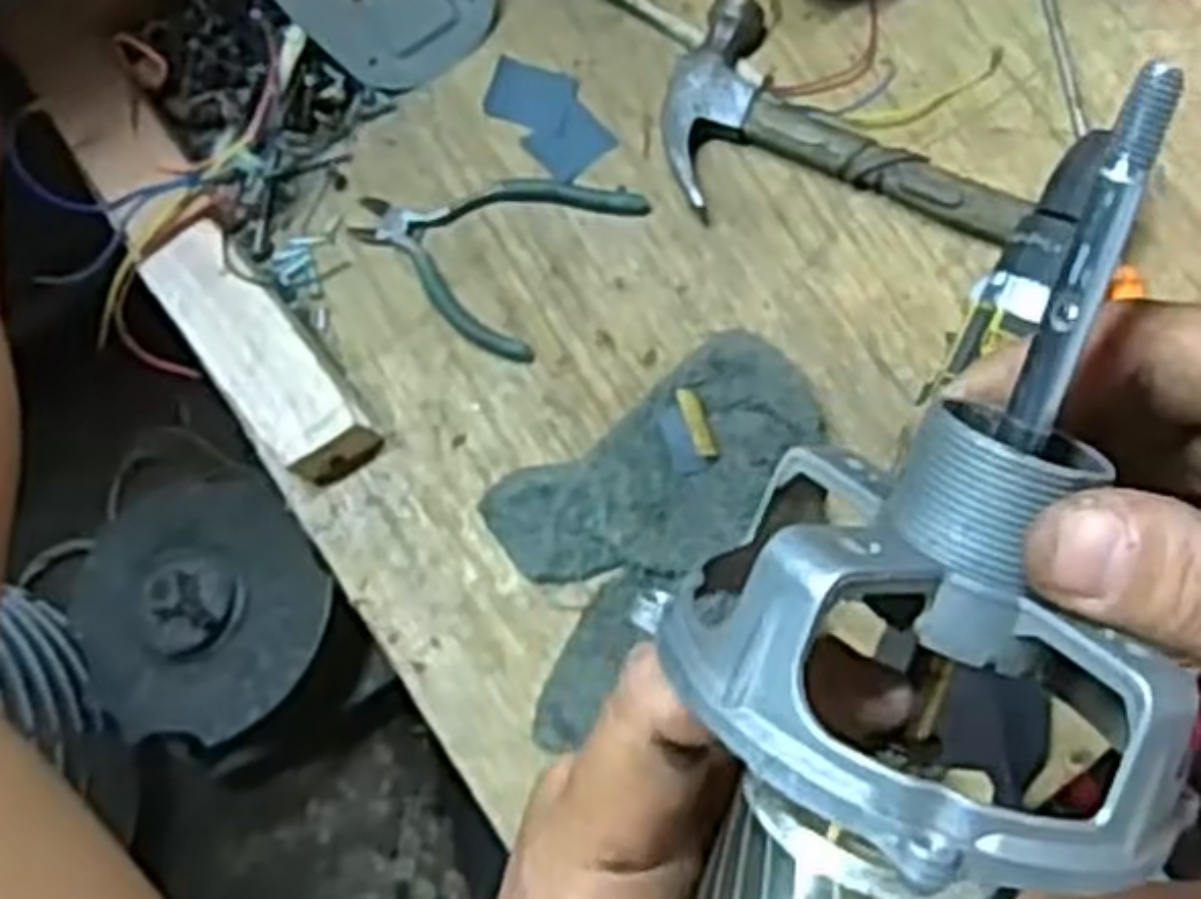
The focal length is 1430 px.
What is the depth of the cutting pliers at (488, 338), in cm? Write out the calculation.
Opposite edges: (363, 207), (650, 207)
Real size across the line of sight ~ 13.7 cm
Size in the image = 650 - 363 = 287 px
Distance from the camera = focal length * real size / size in the image = 1430 * 13.7 / 287 = 68.3 cm
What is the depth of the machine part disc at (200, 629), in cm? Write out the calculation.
Opposite edges: (93, 693), (312, 547)
Real size across the line of sight ~ 15.4 cm
Size in the image = sqrt((312 - 93)**2 + (693 - 547)**2) = 263 px
Distance from the camera = focal length * real size / size in the image = 1430 * 15.4 / 263 = 83.7 cm
